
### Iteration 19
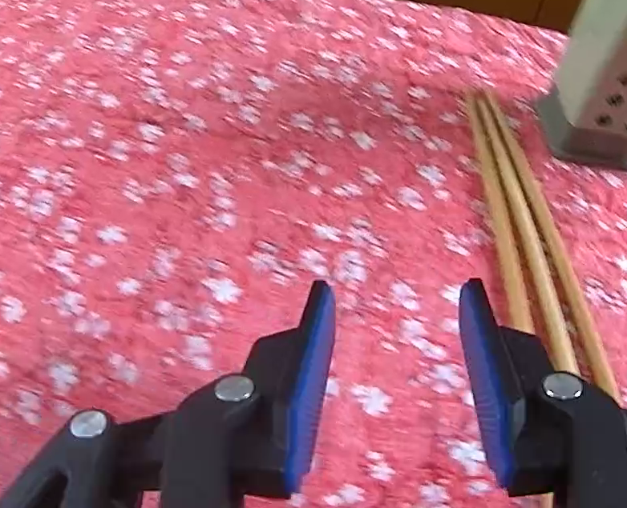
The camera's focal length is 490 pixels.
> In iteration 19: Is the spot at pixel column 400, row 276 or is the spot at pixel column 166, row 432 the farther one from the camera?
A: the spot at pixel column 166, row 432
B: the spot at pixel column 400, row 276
B

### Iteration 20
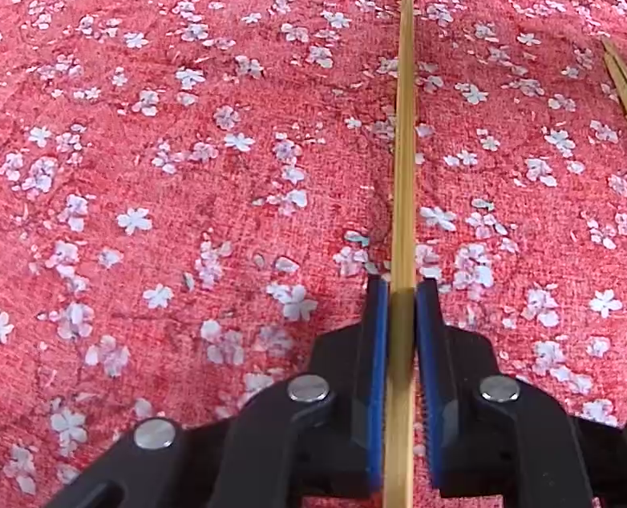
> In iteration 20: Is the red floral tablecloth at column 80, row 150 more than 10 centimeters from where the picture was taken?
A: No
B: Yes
B
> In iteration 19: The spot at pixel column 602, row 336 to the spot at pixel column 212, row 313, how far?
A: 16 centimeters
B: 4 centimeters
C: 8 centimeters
A
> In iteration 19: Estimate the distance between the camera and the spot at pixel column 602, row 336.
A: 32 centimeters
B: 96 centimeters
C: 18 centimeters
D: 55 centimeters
C
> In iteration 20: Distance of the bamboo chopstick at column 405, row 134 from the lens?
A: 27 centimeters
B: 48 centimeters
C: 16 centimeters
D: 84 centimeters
C
